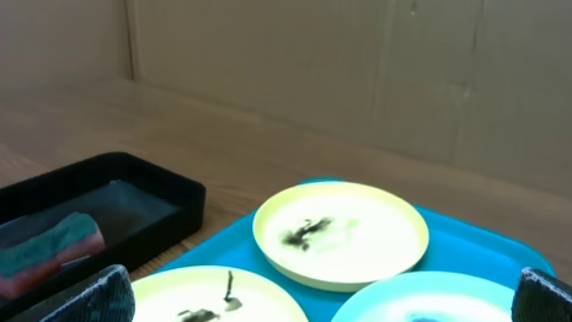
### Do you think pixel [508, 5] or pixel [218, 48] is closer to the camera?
Pixel [508, 5] is closer to the camera.

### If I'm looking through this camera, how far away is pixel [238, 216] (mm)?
The camera is 486 mm from pixel [238, 216].

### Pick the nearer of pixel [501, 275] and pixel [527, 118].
Closer: pixel [501, 275]

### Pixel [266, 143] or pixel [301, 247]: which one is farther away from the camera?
The more distant is pixel [266, 143].

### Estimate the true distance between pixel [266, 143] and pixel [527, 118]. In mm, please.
Straight line: 408 mm.

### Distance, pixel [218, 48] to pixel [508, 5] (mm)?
Best guess: 561 mm.

